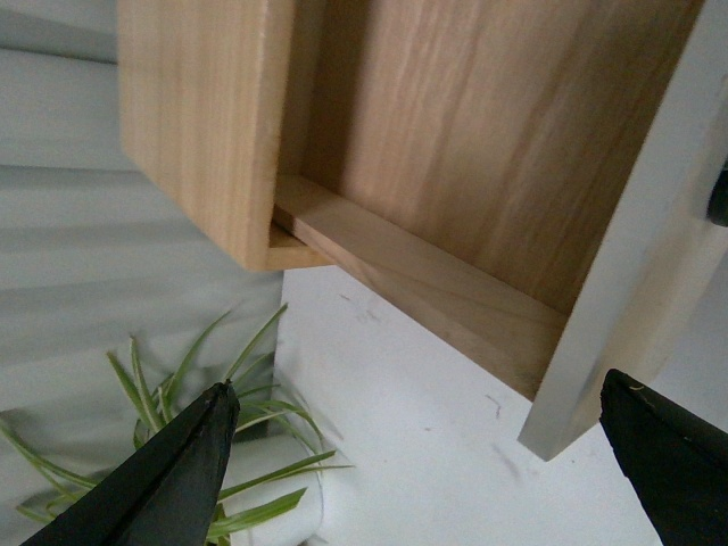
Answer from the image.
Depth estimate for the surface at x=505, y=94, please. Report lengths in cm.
18.4 cm
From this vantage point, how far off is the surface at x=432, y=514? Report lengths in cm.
43.2 cm
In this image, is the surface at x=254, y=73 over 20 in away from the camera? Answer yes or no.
no
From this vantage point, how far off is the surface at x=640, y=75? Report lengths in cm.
14.6 cm
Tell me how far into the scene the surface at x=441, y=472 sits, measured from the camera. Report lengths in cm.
41.6 cm
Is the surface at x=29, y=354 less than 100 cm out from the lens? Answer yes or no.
yes
